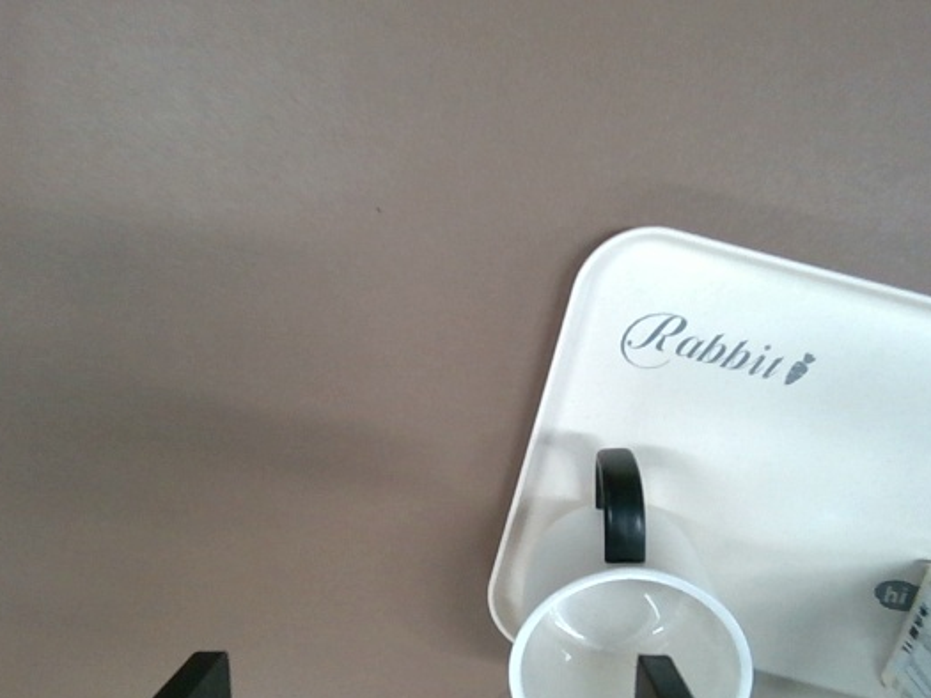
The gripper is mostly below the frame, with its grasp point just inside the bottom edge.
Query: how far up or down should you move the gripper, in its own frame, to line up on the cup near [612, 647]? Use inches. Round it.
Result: The up/down move of the end effector in its own frame that lines it up with the cup near [612, 647] is 3 inches down.
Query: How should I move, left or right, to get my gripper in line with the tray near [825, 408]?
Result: In this image, the tray near [825, 408] sits on the gripper's right.
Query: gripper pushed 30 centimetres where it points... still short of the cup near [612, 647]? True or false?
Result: false
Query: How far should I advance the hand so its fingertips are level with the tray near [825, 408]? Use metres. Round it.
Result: Depth-wise, along the approach, the tray near [825, 408] lies in front of the fingers by 0.16 metres.
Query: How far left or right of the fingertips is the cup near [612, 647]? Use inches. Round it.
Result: With respect to the gripper tips, the lateral displacement of the cup near [612, 647] is 3 inches to the right.
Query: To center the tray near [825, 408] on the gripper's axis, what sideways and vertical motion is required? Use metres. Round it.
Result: The in-plane displacement from the gripper axis to the tray near [825, 408] amounts to 0.17 metres to the right and 0.06 metres up.
